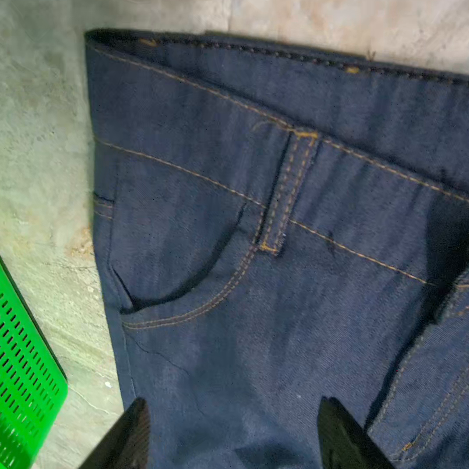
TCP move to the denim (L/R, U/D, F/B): Right 4.1 cm, up 4.7 cm, forward 7.2 cm.
